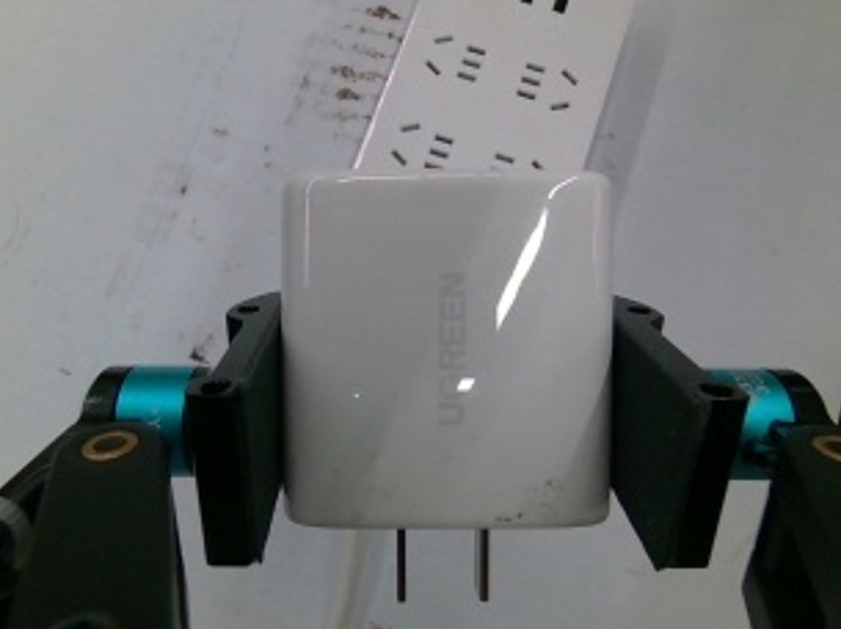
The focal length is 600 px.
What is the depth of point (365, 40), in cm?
28.0
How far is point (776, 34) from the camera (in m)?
0.27
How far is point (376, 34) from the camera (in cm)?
28.1
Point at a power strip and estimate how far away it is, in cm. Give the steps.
Location: (494, 95)
Opposite edges: (387, 85), (608, 85)
Apparent size = 608 - 387 = 221 px
Physical size ≈ 8.9 cm
Depth = focal length · physical size / apparent size = 600 · 8.9 / 221 = 24.2 cm
